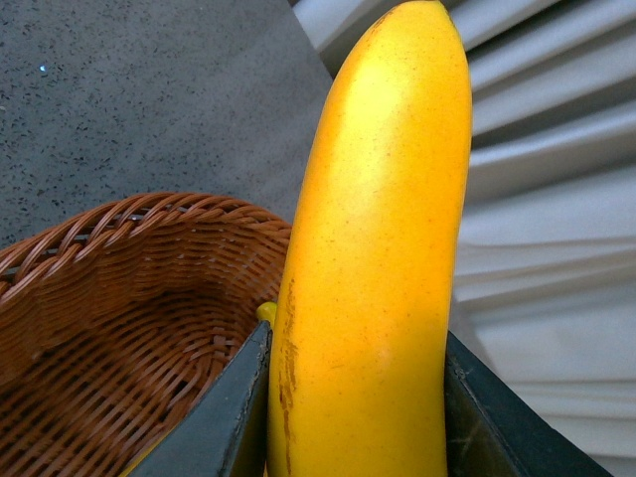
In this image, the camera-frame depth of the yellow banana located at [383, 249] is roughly 7.3 cm.
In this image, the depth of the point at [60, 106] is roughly 21.3 cm.
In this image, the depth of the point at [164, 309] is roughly 21.1 cm.
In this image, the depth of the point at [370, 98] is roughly 8.0 cm.
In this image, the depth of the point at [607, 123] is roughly 36.0 cm.
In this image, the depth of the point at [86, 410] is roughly 17.2 cm.
